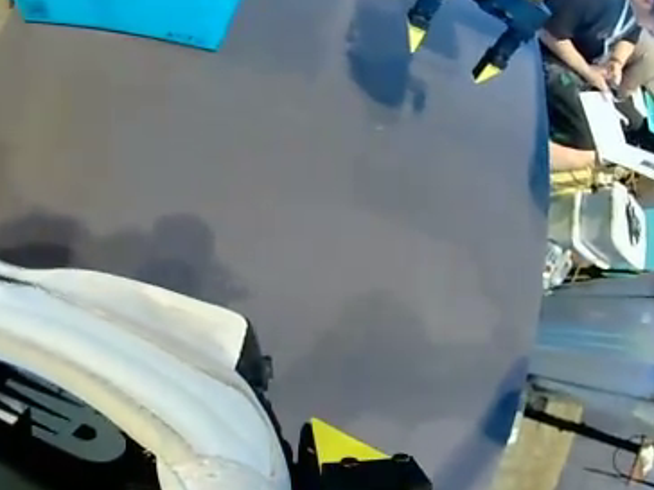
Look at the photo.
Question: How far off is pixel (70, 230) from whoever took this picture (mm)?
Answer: 359

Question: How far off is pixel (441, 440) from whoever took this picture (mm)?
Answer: 517

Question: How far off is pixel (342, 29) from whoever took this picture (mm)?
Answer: 521

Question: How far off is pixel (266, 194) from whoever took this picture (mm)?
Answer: 450

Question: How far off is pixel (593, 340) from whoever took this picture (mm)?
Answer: 712

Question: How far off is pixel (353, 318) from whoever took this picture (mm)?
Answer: 477

